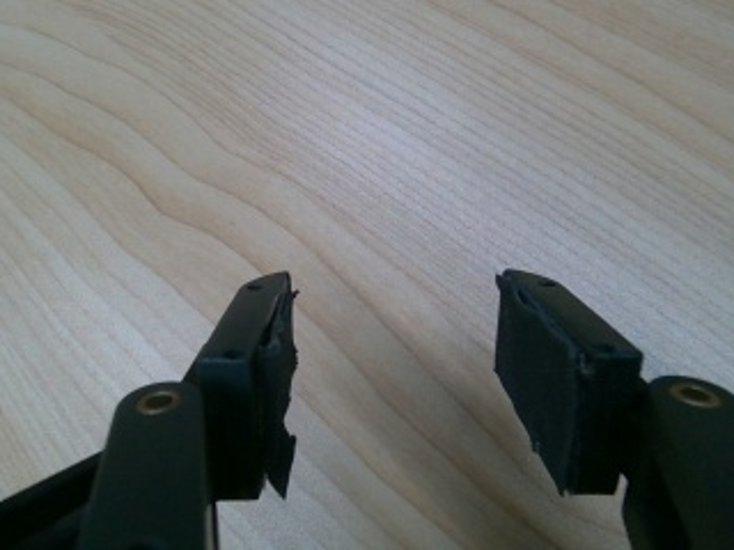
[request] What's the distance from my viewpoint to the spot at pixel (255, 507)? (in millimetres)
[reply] 118 mm.
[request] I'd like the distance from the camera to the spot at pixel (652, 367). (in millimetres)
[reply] 118 mm.
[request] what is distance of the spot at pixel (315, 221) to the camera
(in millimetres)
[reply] 142 mm.
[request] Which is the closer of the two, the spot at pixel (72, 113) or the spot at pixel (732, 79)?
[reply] The spot at pixel (732, 79).
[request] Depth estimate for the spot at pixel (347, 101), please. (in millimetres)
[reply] 154 mm.
